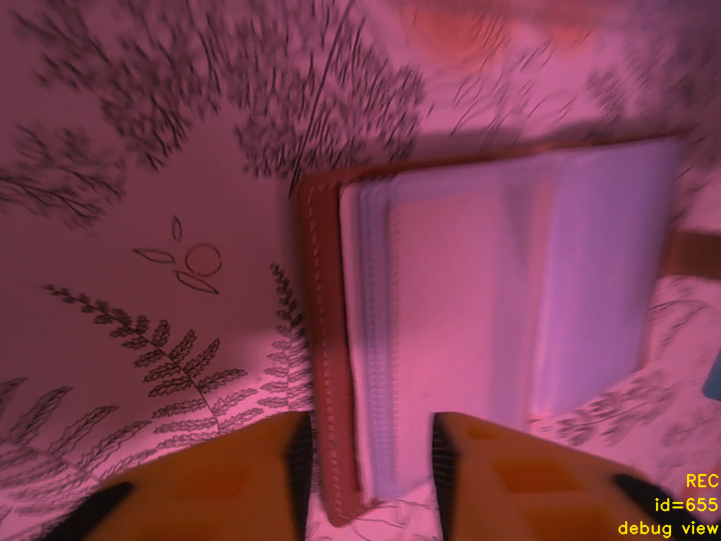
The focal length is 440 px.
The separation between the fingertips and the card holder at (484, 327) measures two inches.
